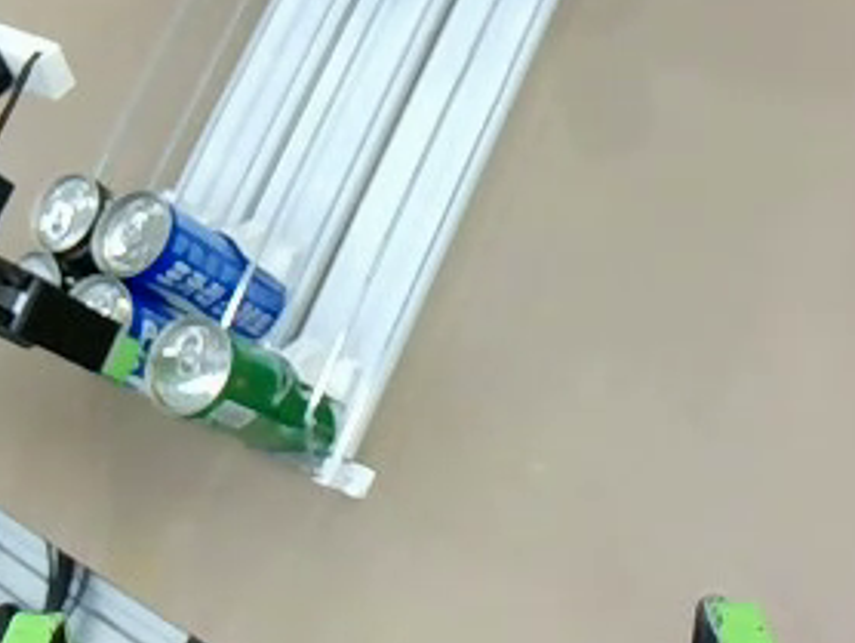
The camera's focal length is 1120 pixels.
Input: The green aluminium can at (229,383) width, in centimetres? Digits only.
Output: 4.6
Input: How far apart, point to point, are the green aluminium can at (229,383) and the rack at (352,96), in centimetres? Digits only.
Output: 26.4
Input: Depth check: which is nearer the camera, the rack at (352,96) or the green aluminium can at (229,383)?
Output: green aluminium can
